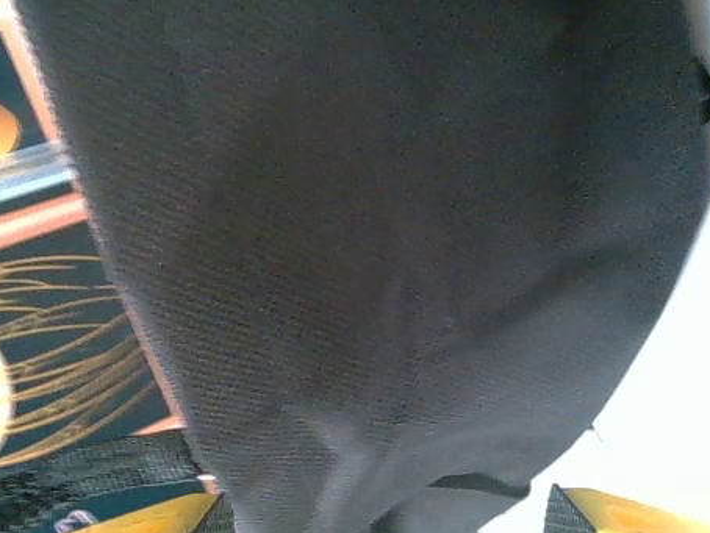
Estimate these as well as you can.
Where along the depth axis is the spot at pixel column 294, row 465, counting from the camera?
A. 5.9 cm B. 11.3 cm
B
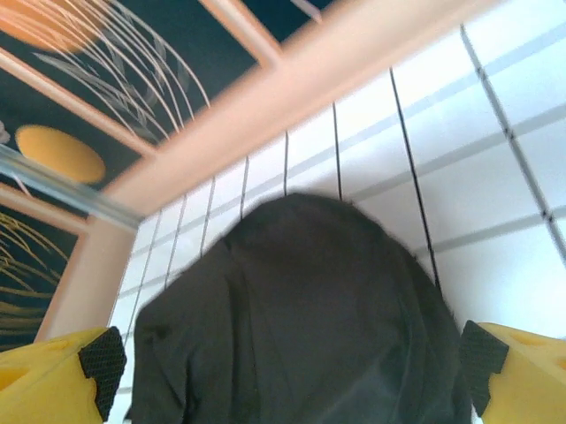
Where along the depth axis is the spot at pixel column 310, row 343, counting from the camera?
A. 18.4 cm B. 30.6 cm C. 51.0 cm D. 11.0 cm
B
